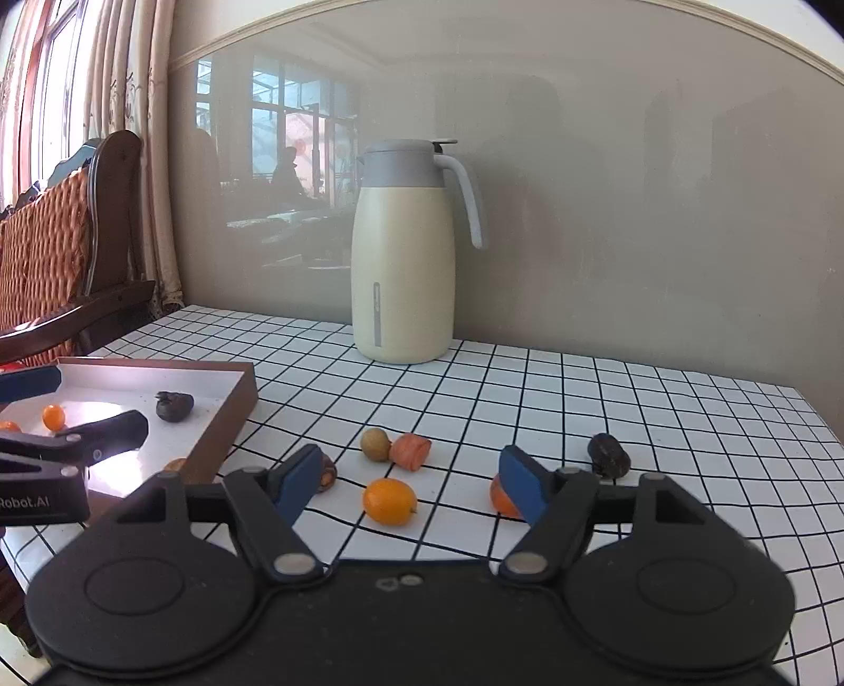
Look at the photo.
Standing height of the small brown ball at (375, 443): 25 mm
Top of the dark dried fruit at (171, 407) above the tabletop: 31 mm
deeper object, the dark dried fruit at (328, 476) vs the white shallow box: the white shallow box
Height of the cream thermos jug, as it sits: 256 mm
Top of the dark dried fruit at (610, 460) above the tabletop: 35 mm
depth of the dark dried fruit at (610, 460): 275 mm
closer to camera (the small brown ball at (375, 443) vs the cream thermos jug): the small brown ball
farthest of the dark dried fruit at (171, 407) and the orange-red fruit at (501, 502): the dark dried fruit
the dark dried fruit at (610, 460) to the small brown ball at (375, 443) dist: 190 mm
